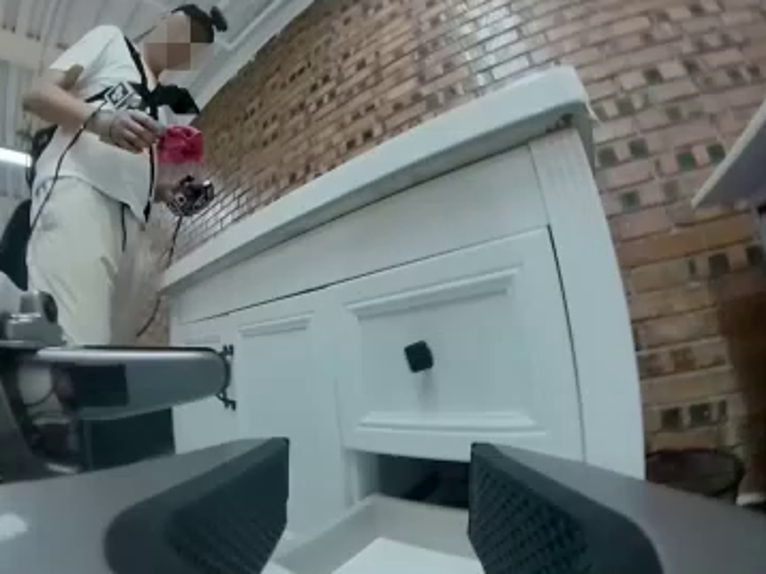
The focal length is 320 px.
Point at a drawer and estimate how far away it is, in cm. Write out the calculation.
Location: (452, 350)
Opposite edges: (439, 255), (466, 459)
Size in the image = √((466 − 439)² + (459 − 255)²) = 206 px
Physical size ≈ 21.7 cm
Depth = focal length × physical size / size in the image = 320 × 21.7 / 206 = 33.7 cm
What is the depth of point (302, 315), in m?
0.48
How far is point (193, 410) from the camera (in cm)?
69.1
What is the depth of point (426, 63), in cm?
96.2
